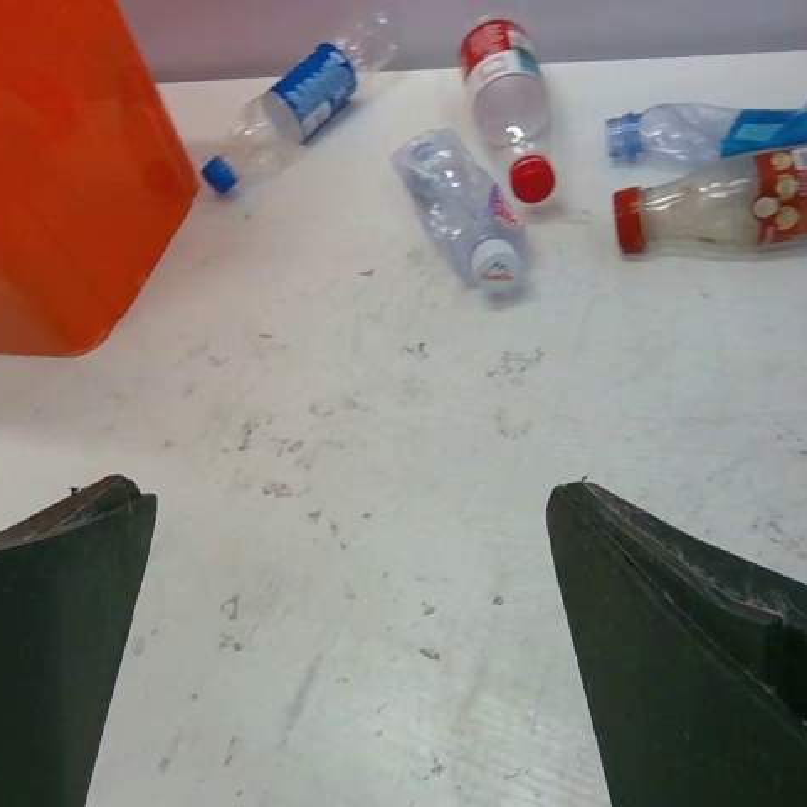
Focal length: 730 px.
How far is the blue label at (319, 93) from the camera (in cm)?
64.6
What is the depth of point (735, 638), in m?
0.077
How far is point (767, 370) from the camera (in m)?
0.415
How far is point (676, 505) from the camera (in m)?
0.384
